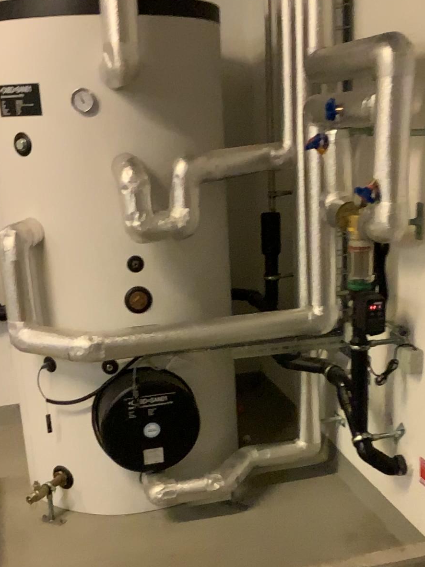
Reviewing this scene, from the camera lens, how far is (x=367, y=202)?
7.65ft

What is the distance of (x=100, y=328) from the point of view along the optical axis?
2.86 meters

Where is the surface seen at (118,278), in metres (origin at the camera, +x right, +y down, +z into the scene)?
(-0.35, -0.02, 2.90)

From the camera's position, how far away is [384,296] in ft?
8.30

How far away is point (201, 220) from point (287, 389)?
1.40 meters

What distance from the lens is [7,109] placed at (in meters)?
2.91

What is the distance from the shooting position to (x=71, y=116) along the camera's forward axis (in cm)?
279

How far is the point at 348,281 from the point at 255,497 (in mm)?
1122

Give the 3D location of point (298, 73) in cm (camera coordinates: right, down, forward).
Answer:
(32, -77, 287)

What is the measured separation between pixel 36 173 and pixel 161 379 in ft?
2.94

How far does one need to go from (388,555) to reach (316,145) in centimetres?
146

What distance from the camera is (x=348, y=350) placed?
3005 mm

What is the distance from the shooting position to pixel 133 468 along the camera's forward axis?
300 cm

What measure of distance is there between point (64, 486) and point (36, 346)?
0.69 meters

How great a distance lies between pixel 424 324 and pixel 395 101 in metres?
0.73

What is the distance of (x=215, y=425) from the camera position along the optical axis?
3.24 m

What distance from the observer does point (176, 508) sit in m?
3.09

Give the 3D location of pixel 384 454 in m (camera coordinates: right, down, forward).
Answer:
(0.66, 0.65, 2.86)
